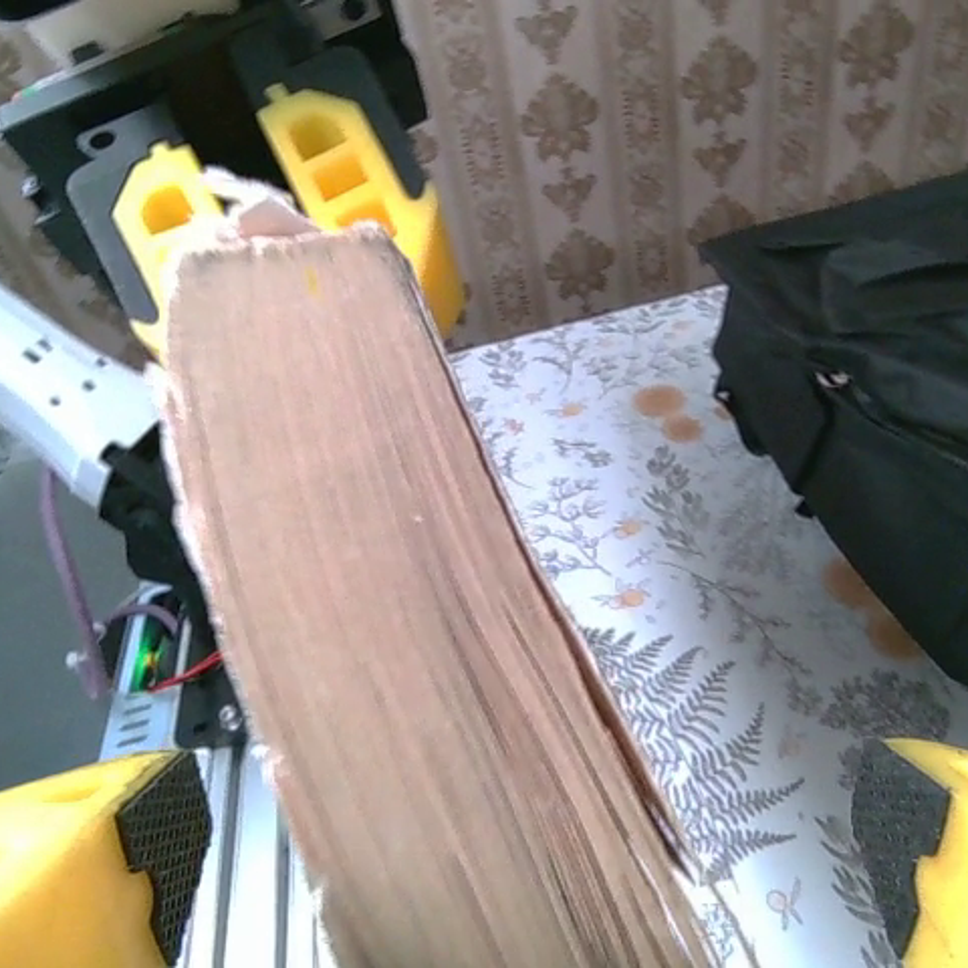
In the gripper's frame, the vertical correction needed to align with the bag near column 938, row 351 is 3.1 centimetres down.
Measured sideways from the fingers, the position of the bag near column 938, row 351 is 20.5 centimetres right.
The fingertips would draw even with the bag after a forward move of 30.1 centimetres.
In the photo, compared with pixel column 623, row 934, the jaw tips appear higher.
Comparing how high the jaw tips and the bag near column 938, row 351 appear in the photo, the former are lower.
